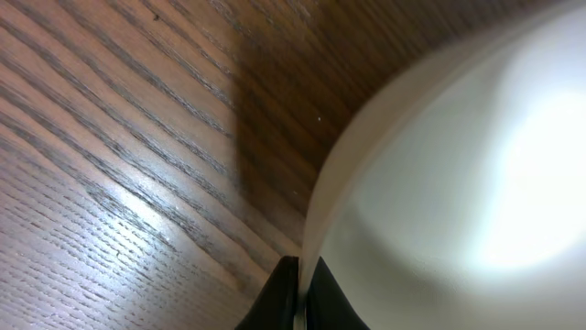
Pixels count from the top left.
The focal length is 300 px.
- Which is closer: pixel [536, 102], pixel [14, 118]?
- Pixel [14, 118]
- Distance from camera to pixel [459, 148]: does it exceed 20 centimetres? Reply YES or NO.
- NO
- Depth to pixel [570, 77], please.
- 12.4 centimetres
